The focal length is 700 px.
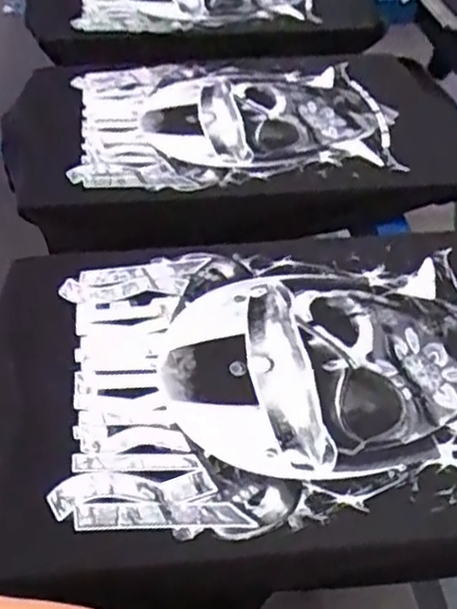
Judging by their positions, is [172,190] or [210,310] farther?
[172,190]

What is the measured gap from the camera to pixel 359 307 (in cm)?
76.9

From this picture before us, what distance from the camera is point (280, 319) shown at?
2.470 ft

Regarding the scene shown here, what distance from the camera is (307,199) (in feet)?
3.15

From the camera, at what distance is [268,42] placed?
1333mm

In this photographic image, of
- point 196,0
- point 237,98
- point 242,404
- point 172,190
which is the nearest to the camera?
point 242,404

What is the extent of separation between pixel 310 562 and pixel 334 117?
69.8cm

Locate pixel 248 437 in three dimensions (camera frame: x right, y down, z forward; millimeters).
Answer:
(18, 120, 625)

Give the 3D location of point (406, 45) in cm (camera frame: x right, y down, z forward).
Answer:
(32.9, -47.8, 136.2)

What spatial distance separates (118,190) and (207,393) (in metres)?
0.37

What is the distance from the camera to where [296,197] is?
95.3 cm

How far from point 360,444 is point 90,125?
64.6 centimetres

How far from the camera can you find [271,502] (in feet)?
1.90

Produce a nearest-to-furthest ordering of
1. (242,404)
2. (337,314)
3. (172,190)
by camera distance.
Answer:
(242,404), (337,314), (172,190)

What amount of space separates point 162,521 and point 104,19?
108.7 cm

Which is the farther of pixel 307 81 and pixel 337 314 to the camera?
pixel 307 81

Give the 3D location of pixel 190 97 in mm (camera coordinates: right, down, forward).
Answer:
(-58, -310, 1086)

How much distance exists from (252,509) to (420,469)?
0.15 metres

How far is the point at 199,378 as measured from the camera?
69.1 centimetres

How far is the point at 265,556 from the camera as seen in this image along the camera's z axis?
22.16 inches

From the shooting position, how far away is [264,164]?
3.161 feet

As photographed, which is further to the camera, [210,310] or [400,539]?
[210,310]

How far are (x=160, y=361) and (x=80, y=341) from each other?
0.09 m
